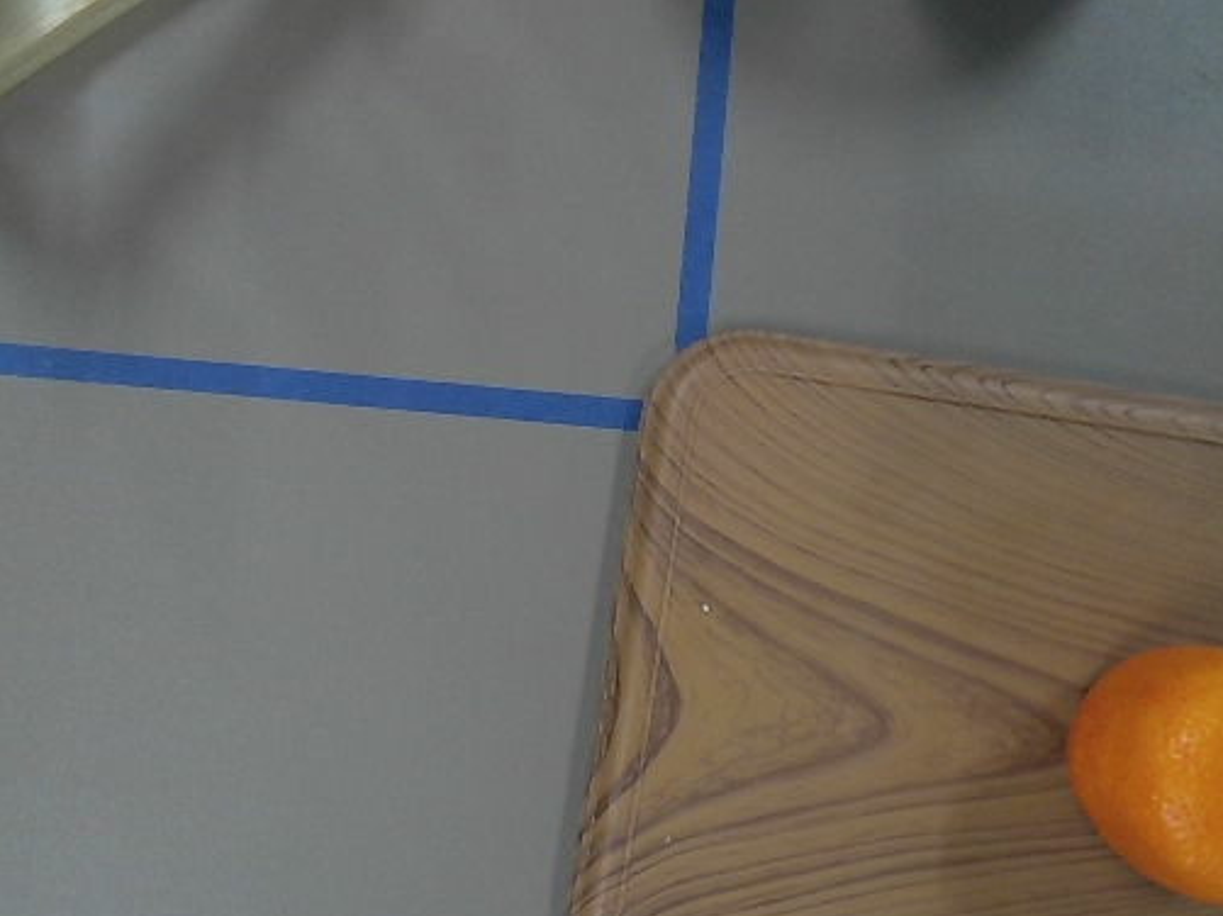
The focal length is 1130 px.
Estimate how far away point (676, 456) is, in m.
0.350
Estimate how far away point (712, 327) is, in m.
0.360
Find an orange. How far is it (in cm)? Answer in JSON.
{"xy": [1185, 773], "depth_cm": 29.9}
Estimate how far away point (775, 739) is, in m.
0.347
